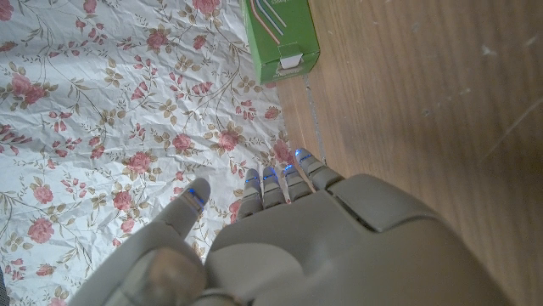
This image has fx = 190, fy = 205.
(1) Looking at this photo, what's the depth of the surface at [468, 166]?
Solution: about 3.8in
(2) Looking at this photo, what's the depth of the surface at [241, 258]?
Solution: about 2.4in
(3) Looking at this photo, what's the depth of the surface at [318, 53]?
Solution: about 8.9in
